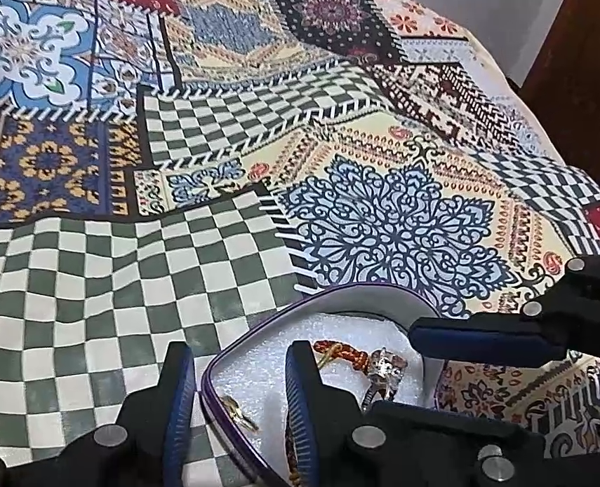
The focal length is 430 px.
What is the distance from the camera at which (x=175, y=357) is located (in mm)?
107

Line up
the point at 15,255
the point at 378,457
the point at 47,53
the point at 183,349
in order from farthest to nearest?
1. the point at 47,53
2. the point at 15,255
3. the point at 183,349
4. the point at 378,457

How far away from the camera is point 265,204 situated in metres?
0.247

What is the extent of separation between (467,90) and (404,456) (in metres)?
0.552

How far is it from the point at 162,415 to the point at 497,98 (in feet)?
1.901

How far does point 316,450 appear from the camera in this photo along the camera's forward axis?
3.09 inches

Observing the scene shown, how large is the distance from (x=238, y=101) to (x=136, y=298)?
238 mm

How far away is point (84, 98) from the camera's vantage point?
305 millimetres

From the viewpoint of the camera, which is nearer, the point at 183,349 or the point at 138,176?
the point at 183,349

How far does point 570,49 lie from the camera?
1594 mm

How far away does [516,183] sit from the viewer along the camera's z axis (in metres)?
0.298

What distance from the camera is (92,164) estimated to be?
0.878ft

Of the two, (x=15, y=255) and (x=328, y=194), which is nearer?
(x=15, y=255)

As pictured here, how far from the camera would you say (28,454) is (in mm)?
129

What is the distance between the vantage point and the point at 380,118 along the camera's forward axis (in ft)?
1.008

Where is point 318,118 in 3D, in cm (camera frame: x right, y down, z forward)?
(1.5, -9.1, 30.7)

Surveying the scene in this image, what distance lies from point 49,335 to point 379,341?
0.471ft

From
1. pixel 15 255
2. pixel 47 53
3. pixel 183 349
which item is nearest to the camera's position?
pixel 183 349

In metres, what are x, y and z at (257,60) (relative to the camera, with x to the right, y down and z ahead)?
(-0.042, -0.199, 0.437)

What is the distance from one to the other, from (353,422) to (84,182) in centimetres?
23.2

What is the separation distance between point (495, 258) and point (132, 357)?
19.5 cm

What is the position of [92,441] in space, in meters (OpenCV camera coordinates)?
(-0.039, 0.039, 0.070)

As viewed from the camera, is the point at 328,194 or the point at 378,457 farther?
the point at 328,194
